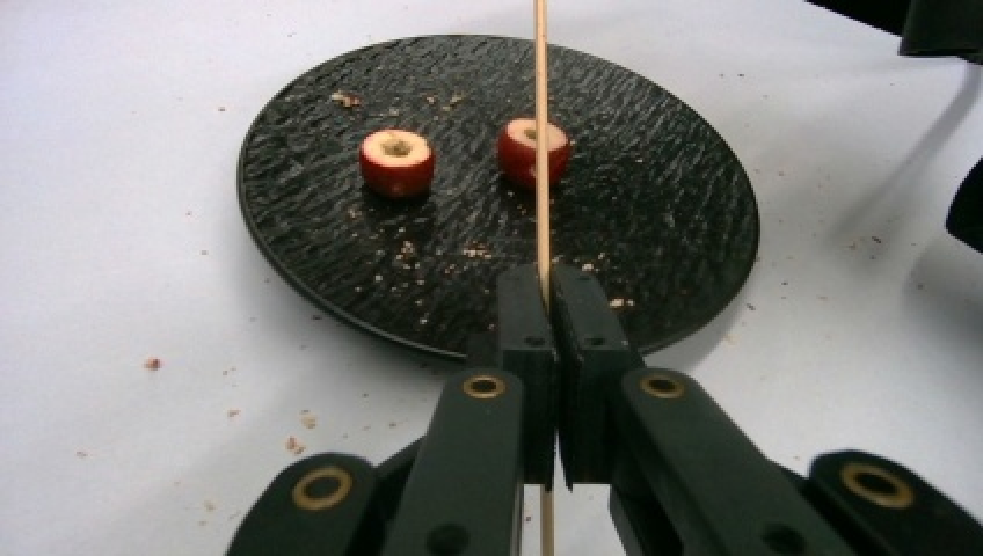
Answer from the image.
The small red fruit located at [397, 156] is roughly 3cm across.
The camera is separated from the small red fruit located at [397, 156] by 20cm.
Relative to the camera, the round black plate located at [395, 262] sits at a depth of 18cm.
